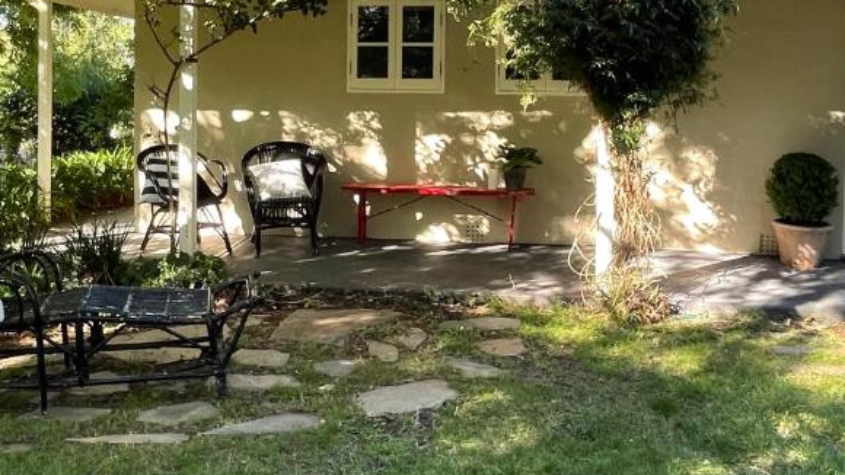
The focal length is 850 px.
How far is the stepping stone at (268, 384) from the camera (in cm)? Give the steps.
Edge pixels: (227, 383), (299, 383)
Real size ~ 34.7 cm
Apparent size = 299 - 227 = 72 px
Distance from the camera = focal length * real size / apparent size = 850 * 34.7 / 72 = 409.7 cm
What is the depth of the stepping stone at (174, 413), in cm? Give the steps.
Edge pixels: (138, 419), (218, 408)
Real size ~ 35.4 cm
Apparent size = sqrt((218 - 138)**2 + (419 - 408)**2) = 81 px
Distance from the camera = focal length * real size / apparent size = 850 * 35.4 / 81 = 371.5 cm
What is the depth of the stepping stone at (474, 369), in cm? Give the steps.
Edge pixels: (448, 363), (499, 375)
Real size ~ 26.7 cm
Apparent size = sqrt((499 - 448)**2 + (375 - 363)**2) = 52 px
Distance from the camera = focal length * real size / apparent size = 850 * 26.7 / 52 = 436.4 cm
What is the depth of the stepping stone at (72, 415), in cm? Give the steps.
Edge pixels: (26, 414), (111, 414)
Real size ~ 37.8 cm
Apparent size = 111 - 26 = 85 px
Distance from the camera = focal length * real size / apparent size = 850 * 37.8 / 85 = 378.0 cm
